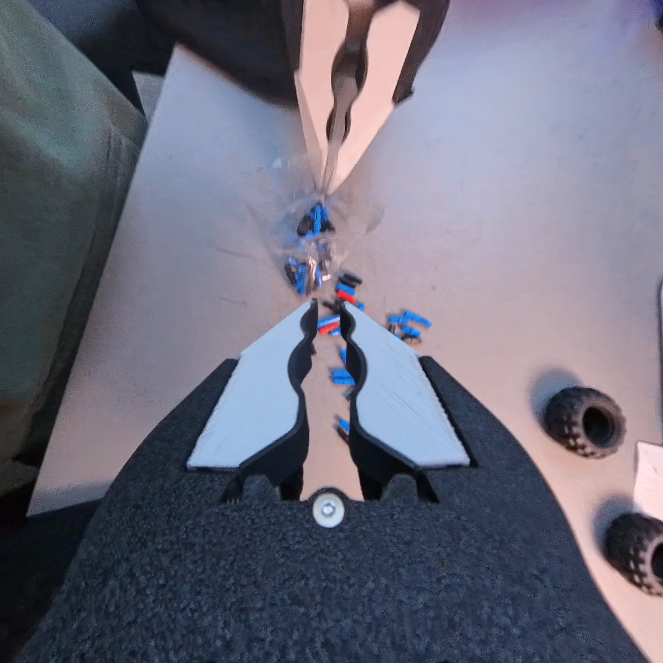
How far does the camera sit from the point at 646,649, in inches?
The point at 646,649 sits about 8.8in away.
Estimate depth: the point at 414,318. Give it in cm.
The camera is 22.9cm from the point at 414,318.
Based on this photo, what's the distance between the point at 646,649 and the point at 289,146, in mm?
My estimate is 507mm.
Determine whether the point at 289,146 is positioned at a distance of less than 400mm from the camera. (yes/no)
yes
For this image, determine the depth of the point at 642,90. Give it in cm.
About 30.4cm.
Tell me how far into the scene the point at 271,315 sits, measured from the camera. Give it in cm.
22.0cm or so.
